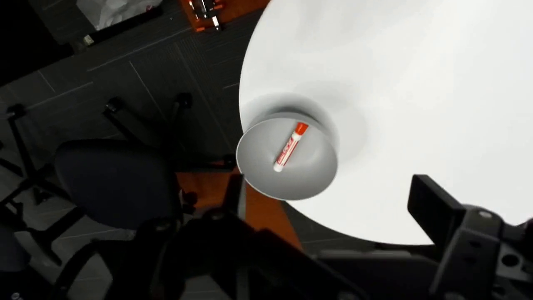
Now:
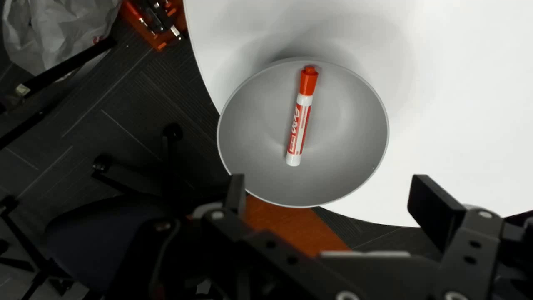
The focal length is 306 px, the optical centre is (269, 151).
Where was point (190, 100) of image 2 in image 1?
[208, 79]
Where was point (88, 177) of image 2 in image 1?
[98, 112]
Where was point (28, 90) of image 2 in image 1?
[90, 39]
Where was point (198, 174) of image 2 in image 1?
[193, 141]
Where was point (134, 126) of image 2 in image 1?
[153, 84]
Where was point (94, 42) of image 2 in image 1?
[146, 9]
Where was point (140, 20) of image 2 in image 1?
[190, 3]
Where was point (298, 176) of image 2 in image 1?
[278, 178]
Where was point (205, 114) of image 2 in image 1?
[216, 95]
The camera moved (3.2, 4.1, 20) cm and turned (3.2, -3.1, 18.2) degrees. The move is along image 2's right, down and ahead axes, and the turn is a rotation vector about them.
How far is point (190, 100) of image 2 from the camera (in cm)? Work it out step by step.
In image 1: (208, 79)
Lens distortion: small
Without the rotation = (208, 79) rotated by (-3.2, 3.1, -18.2) degrees = (209, 117)
Parallax in x = 209 - 190 = 19 px
Pixels from centre = 209 - 269 = -60 px
Depth = (focal length * move right - pixels from centre * move ahead) / parallax = (306 * 3.2 - (-60) * 20) / 19 = (979.2 - (-1200)) / 19 = 2179.2 / 19 = 114.7 cm
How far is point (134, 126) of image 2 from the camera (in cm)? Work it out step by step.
In image 1: (153, 84)
Lens distortion: small
Without the rotation = (153, 84) rotated by (-3.2, 3.1, -18.2) degrees = (160, 138)
Parallax in x = 160 - 134 = 26 px
Pixels from centre = 160 - 269 = -109 px
Depth = (focal length * move right - pixels from centre * move ahead) / parallax = (306 * 3.2 - (-109) * 20) / 26 = (979.2 - (-2180)) / 26 = 3159.2 / 26 = 121.5 cm
